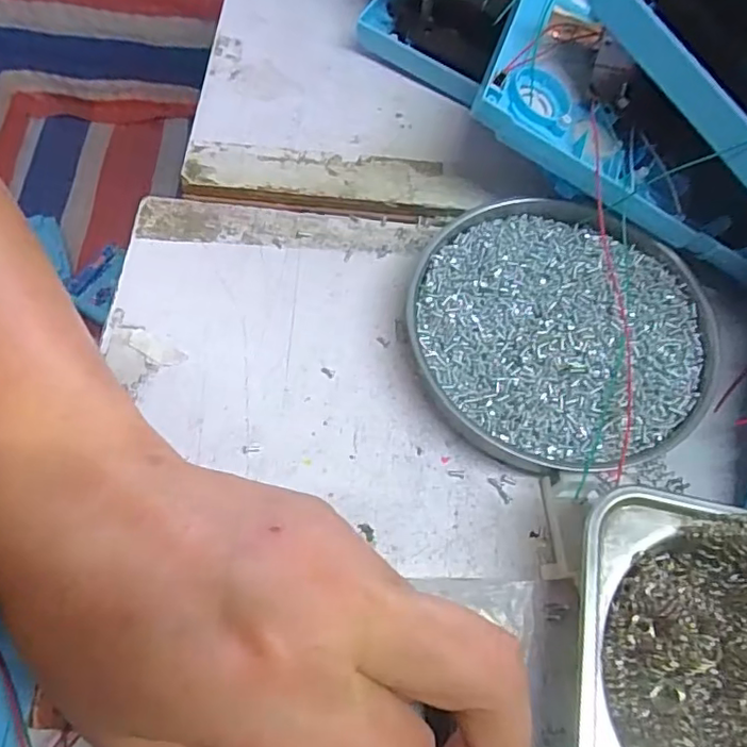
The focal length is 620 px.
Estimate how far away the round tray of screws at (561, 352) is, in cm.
28.6
